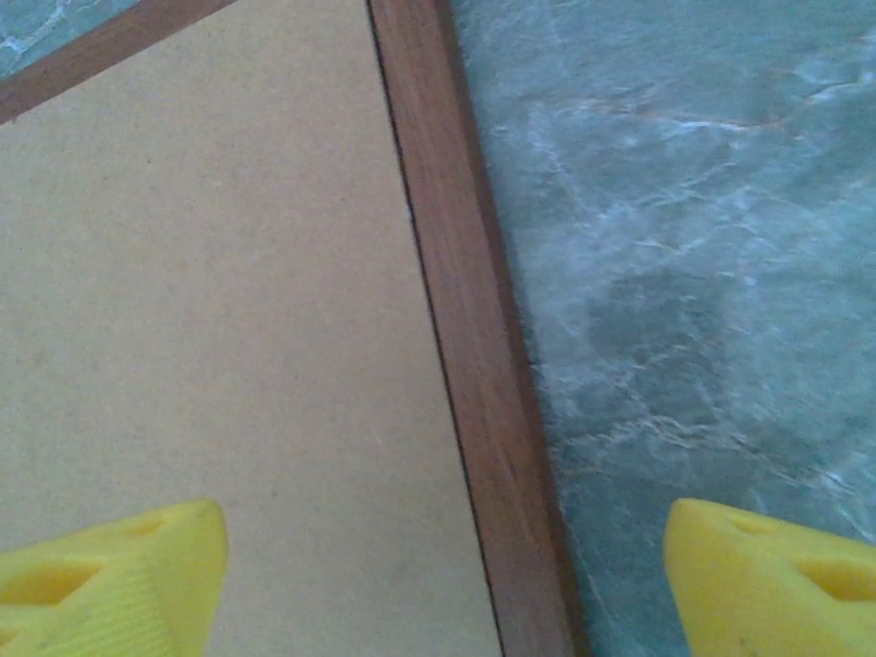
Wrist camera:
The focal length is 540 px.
(1) how much do we translate the arm in the plane normal to the approach direction to target the wooden strip at 530,574
Report lengths in centimeters. Return JSON. Use signs: + is right and up.
Solution: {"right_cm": 1.9, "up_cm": -3.1}
(2) What depth does the camera see the wooden strip at 530,574 at? Report lengths in centimeters. Return JSON.
Solution: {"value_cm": 12.0}
